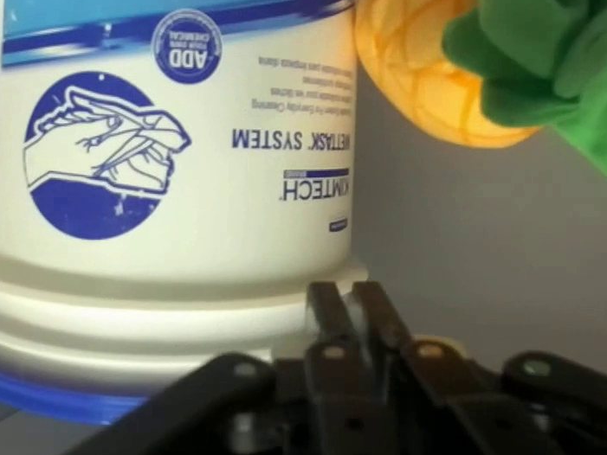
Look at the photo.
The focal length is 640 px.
[request] What depth does the camera see the white bucket at (177, 219) at?
[a] 785 millimetres [b] 211 millimetres [c] 407 millimetres
[reply] b
[request] Estimate the camera's range to point (601, 54).
[a] 149 millimetres [b] 88 millimetres [c] 52 millimetres
[reply] a
[request] Let me know the depth of point (371, 430).
[a] 97 millimetres [b] 150 millimetres [c] 360 millimetres [d] 233 millimetres
[reply] a
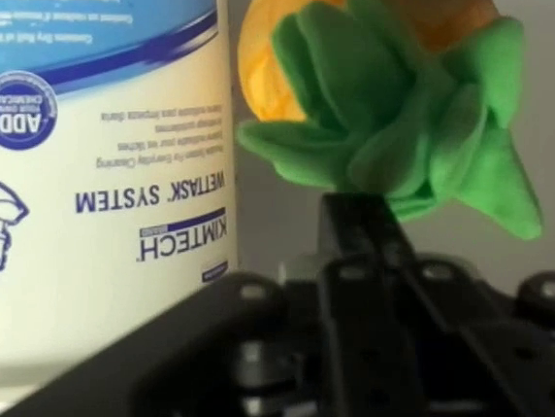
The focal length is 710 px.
[request] What depth does the camera see the large white bucket at (11, 191) at?
[a] 118 millimetres [b] 209 millimetres
[reply] b
[request] Estimate the camera's range to the pineapple plush toy at (388, 105).
[a] 278 millimetres [b] 70 millimetres [c] 110 millimetres [d] 175 millimetres
[reply] d
[request] Let me know the depth of point (191, 101).
[a] 239 millimetres [b] 345 millimetres
[reply] a
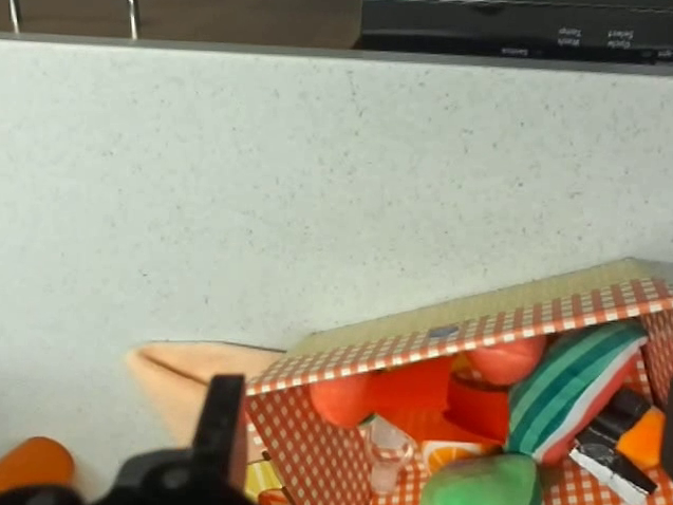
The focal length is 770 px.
[request] What depth does the camera see the striped watermelon toy at (571, 387) at?
[a] 332 millimetres [b] 480 millimetres
[reply] b
[request] Estimate the camera's range to point (573, 24).
[a] 900 millimetres [b] 508 millimetres [c] 286 millimetres [d] 161 millimetres
[reply] b
[request] Let me know the depth of point (260, 113).
[a] 713 millimetres [b] 503 millimetres
[reply] b
